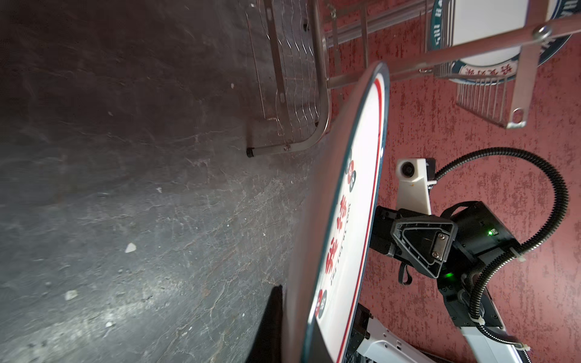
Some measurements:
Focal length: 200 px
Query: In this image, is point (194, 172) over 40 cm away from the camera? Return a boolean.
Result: false
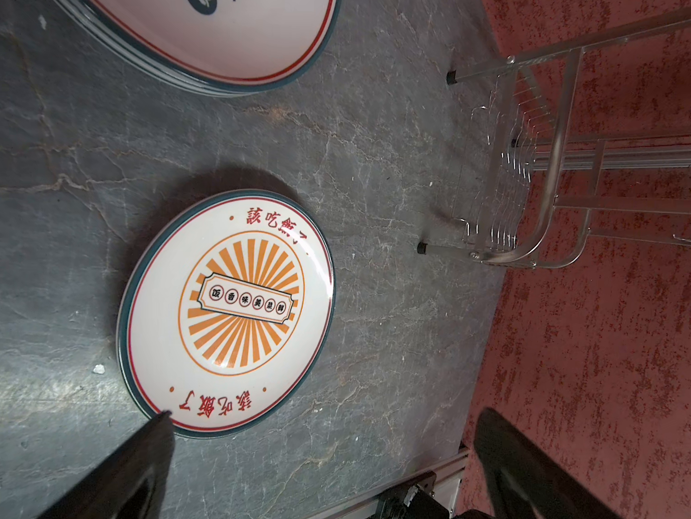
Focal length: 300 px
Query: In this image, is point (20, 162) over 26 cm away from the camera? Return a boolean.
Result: false
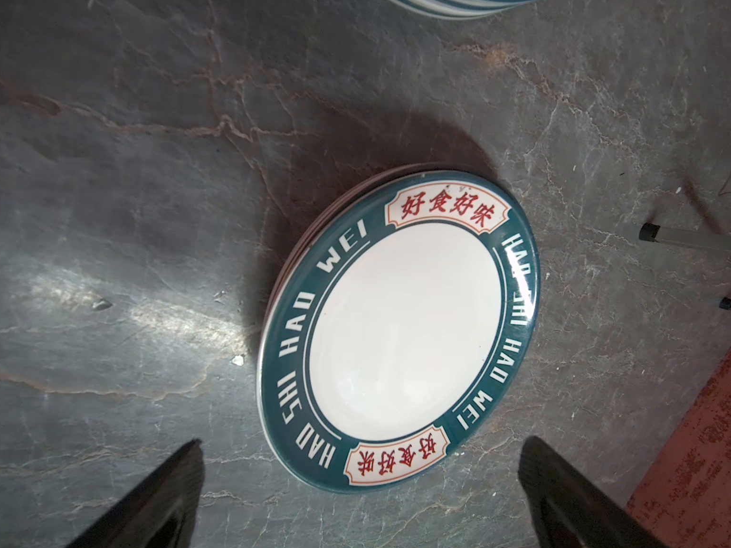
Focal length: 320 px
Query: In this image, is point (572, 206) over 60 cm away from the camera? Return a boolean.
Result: false
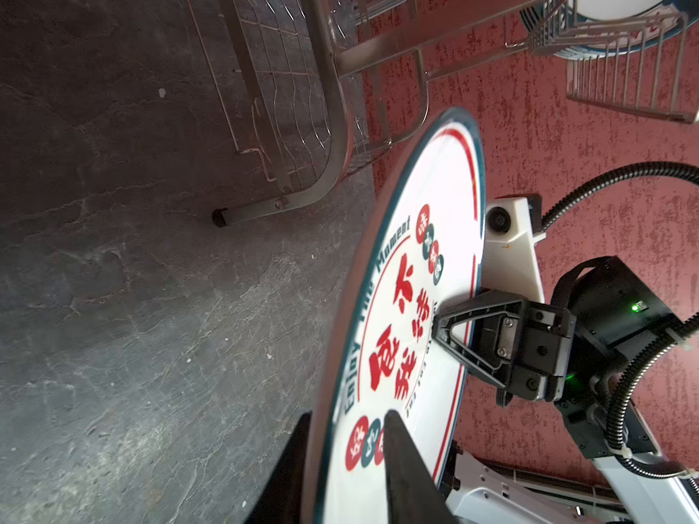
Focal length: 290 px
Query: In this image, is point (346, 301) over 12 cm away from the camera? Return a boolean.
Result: false
